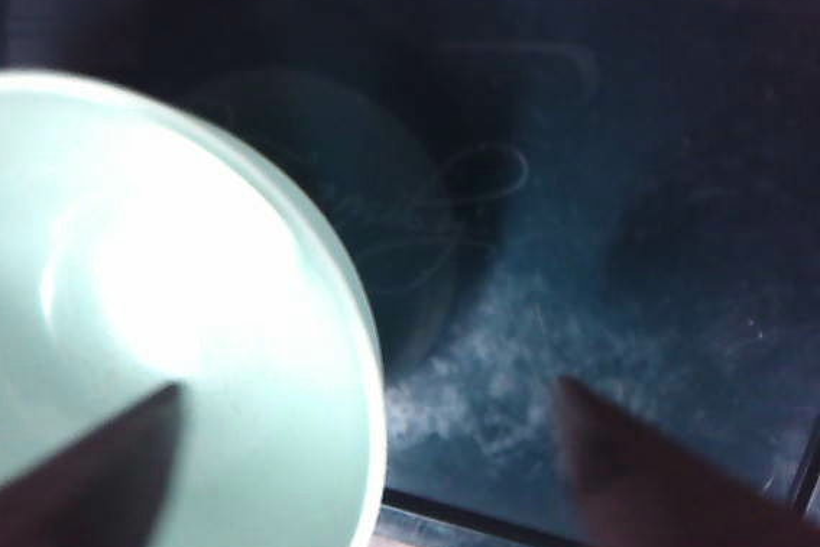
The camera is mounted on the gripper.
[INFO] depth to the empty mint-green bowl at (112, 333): 16.2 cm
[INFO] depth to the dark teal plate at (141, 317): 16.1 cm
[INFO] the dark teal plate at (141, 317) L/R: left
